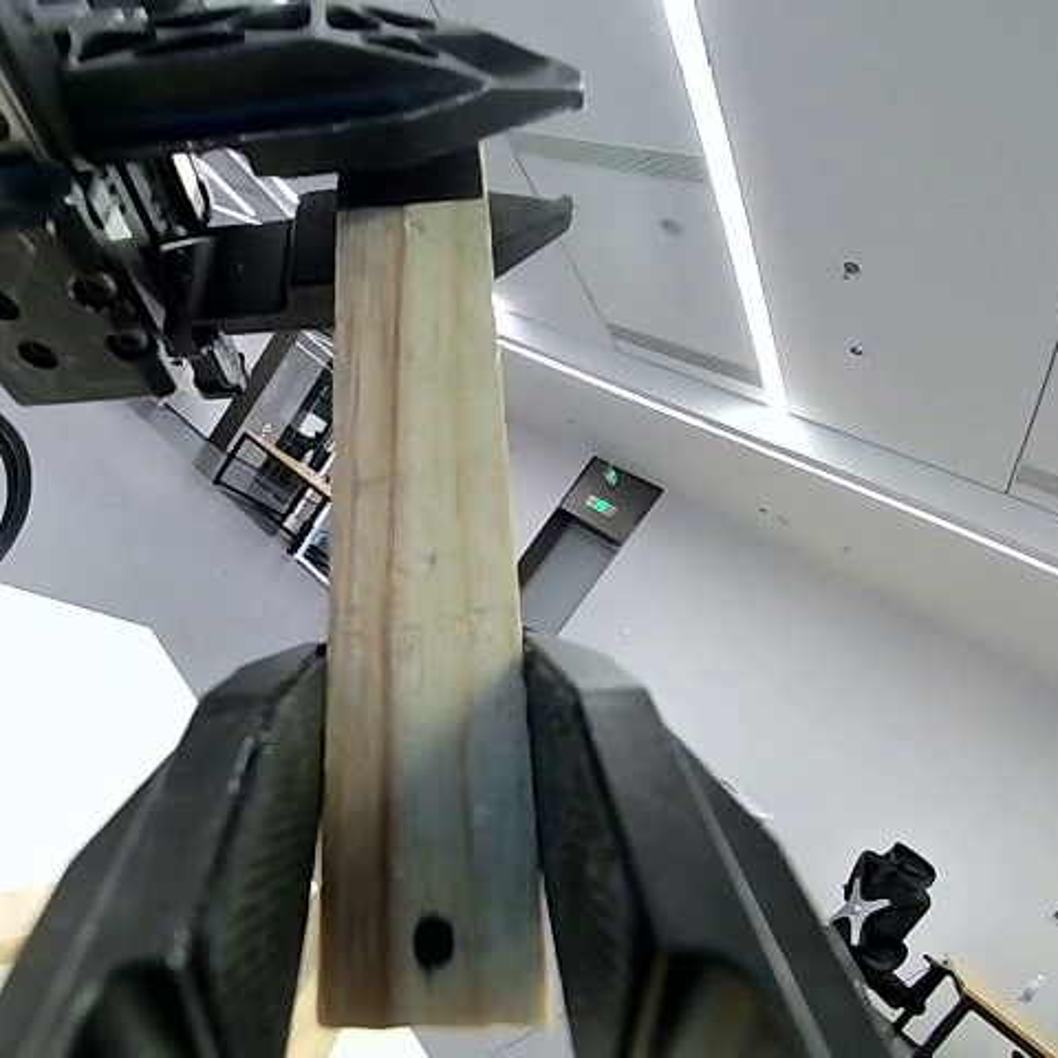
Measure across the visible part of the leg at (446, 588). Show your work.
Physical size ≈ 2.7 cm
Edge pixels: (331, 588), (516, 588)
Apparent size = 516 - 331 = 185 px
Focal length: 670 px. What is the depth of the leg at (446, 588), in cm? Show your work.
Depth = focal length × physical size / apparent size = 670 × 2.7 / 185 = 9.8 cm
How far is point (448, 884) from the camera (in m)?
0.085
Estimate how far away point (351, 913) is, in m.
0.084
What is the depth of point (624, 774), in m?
0.063
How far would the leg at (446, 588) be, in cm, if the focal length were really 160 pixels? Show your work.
Depth = focal length × physical size / apparent size = 160 × 2.7 / 185 = 2.3 cm
